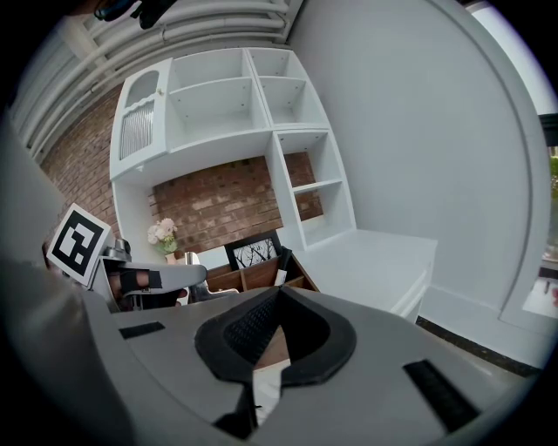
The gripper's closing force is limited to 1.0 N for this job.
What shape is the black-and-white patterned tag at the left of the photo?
The tag is square.
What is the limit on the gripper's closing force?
The closing force is limited to 1.0 N.
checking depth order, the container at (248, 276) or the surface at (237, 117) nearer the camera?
container at (248, 276)
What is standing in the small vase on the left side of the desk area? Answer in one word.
Flowers
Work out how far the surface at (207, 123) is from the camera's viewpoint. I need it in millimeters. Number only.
598
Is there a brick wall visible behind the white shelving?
Yes, a brick wall can be seen behind the white shelving.
